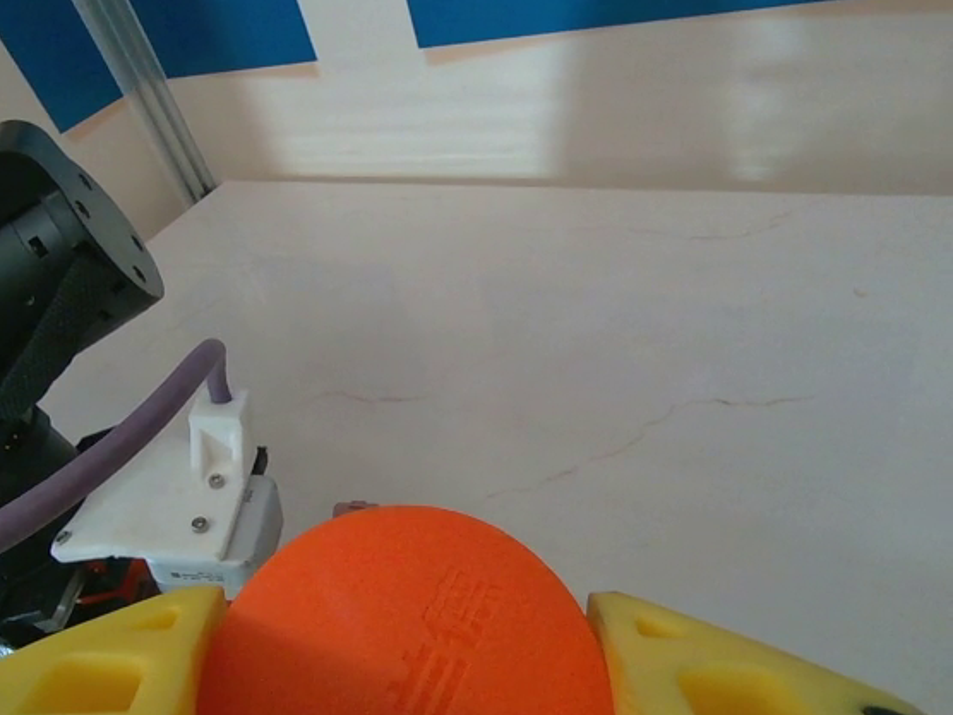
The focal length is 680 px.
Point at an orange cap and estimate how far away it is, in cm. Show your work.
Location: (407, 657)
Edge pixels: (208, 653), (600, 653)
Apparent size = 600 - 208 = 392 px
Real size ~ 4.6 cm
Distance = focal length * real size / apparent size = 680 * 4.6 / 392 = 8.0 cm
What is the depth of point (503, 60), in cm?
57.8
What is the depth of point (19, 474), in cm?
23.5
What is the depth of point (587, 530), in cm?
34.4
